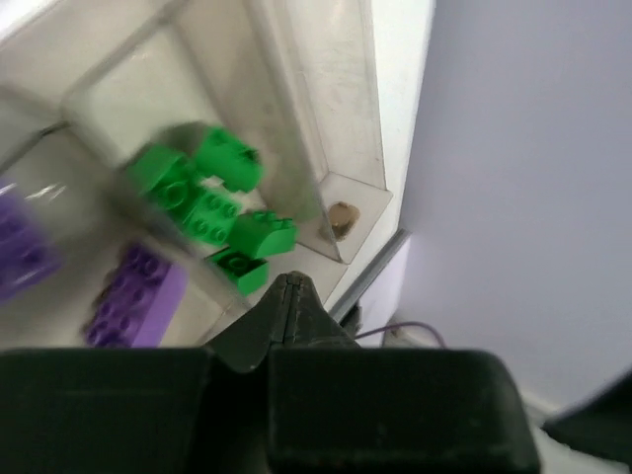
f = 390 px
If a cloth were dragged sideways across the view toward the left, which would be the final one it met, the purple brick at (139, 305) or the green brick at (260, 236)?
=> The purple brick
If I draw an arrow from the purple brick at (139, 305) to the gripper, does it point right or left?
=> Right
